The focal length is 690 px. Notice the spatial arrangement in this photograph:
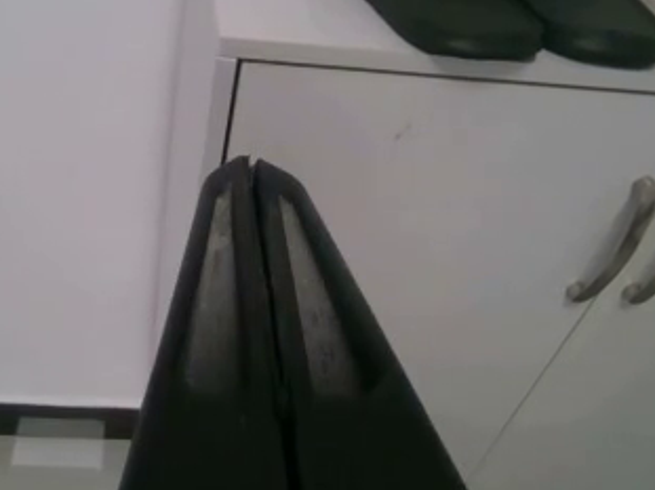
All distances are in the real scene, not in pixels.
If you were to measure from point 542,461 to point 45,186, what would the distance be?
46.7 centimetres

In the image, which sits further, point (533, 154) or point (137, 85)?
point (137, 85)

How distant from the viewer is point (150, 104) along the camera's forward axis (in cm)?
56.6

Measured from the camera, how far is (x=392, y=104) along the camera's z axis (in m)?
0.32

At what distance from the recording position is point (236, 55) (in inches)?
11.10

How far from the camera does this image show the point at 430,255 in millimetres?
388

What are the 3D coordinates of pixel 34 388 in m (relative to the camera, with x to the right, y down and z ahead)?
(-0.347, 0.171, 0.781)

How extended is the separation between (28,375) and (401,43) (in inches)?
25.29

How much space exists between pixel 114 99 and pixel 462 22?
0.35 m

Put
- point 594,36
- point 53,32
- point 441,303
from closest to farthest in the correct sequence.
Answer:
point 594,36 < point 441,303 < point 53,32

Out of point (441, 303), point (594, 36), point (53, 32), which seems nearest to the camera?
point (594, 36)

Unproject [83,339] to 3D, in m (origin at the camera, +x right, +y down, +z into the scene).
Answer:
(-0.272, 0.106, 0.740)

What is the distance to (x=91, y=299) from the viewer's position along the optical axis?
70.2 cm

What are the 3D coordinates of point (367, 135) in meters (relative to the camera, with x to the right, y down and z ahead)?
(0.017, -0.051, 0.325)

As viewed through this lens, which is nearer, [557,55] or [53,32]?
[557,55]

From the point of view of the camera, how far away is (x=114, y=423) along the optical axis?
84.2 centimetres

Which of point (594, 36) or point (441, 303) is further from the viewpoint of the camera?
point (441, 303)

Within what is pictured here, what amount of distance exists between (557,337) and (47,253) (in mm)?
457

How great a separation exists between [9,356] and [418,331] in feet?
1.70

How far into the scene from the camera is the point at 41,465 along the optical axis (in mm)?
812

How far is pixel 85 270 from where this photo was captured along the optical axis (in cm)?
67.3

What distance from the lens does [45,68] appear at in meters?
0.53

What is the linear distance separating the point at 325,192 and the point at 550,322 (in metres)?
0.18
